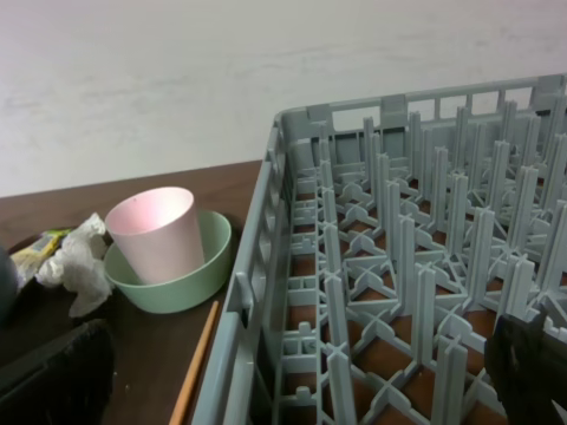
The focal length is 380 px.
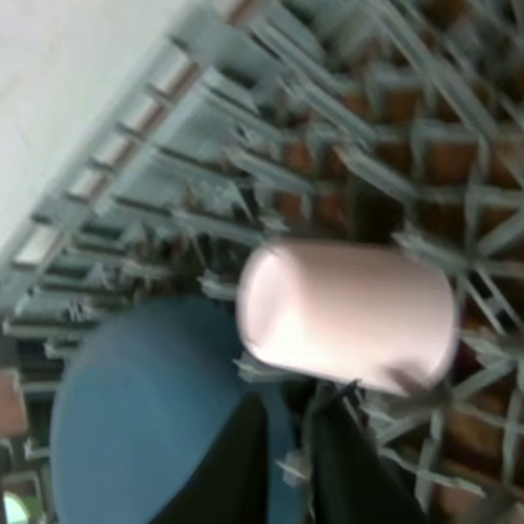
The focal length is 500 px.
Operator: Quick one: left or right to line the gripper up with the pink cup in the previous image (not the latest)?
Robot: left
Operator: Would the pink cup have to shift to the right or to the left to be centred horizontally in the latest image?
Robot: left
